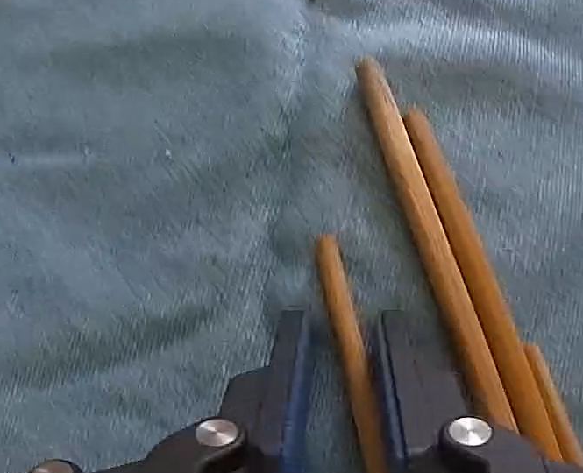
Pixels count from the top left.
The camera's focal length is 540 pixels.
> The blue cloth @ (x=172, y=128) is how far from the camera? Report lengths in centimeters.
It's roughly 15.2 cm from the lens.
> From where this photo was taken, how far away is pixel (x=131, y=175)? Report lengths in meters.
Somewhere near 0.149 m.
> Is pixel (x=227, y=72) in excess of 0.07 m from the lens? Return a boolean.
true
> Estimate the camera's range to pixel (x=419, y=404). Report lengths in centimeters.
I'd estimate 8.7 cm.
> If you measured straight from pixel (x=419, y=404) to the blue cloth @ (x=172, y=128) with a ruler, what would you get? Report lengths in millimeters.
approx 105 mm
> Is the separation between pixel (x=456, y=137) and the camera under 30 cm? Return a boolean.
true
